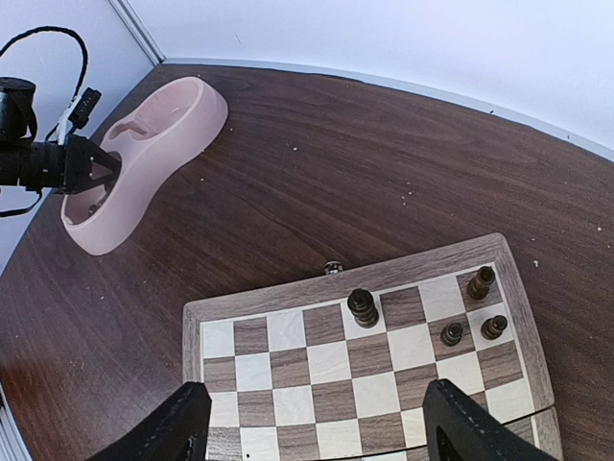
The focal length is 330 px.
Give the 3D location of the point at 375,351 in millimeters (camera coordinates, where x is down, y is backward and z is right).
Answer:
(89, -221, 46)

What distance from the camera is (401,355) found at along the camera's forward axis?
0.704 feet

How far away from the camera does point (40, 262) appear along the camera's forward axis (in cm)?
42.7

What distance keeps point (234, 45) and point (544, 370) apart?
2.059ft

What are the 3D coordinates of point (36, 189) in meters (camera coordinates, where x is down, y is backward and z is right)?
(-0.046, -0.296, -0.334)

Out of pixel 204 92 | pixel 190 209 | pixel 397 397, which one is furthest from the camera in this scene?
pixel 204 92

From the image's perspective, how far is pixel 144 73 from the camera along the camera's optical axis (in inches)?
25.82

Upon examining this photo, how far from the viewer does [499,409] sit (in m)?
0.175

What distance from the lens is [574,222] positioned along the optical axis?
0.240 metres

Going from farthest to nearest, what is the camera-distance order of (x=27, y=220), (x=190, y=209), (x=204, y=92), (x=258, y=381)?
(x=27, y=220), (x=204, y=92), (x=190, y=209), (x=258, y=381)

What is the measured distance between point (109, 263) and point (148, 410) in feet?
0.659

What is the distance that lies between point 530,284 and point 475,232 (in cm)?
6.8

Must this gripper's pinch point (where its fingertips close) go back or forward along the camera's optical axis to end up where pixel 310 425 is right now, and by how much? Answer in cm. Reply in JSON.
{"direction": "forward", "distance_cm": 11.4}

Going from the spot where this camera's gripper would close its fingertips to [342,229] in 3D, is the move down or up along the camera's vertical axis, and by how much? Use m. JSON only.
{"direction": "up", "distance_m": 0.053}

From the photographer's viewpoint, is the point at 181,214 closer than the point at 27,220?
Yes

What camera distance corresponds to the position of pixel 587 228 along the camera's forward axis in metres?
0.232

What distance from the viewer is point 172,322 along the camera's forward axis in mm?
306

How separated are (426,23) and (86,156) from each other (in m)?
0.434

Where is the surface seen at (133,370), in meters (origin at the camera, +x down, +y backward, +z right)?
(0.152, -0.290, -0.190)

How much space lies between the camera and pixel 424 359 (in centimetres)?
20.9

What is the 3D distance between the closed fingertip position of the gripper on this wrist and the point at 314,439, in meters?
0.145

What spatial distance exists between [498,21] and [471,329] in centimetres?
29.9

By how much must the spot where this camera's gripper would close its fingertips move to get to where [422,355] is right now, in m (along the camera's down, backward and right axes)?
(0.036, -0.118, 0.077)

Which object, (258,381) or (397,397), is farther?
(258,381)

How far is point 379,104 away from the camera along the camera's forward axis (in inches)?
14.60

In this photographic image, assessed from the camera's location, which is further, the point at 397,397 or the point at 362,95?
the point at 362,95

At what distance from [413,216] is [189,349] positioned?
23.5 cm
